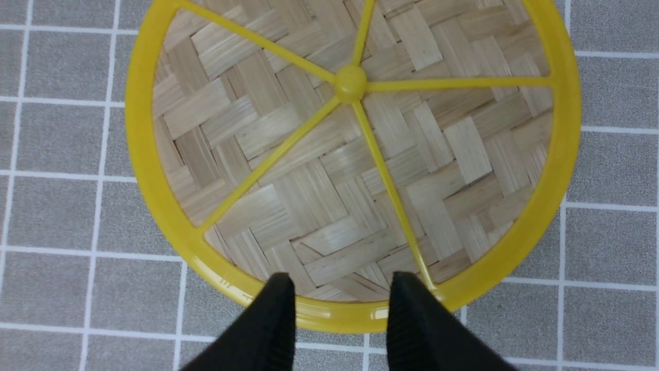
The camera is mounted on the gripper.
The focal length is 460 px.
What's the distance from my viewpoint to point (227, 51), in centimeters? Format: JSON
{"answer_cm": 21.7}
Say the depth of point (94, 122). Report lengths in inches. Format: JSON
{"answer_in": 9.6}
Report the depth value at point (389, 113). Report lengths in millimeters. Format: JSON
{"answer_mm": 210}
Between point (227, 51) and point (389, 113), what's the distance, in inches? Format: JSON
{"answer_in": 3.2}
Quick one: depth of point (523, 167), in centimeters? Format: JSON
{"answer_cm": 21.5}
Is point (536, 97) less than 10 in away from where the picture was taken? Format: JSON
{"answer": true}
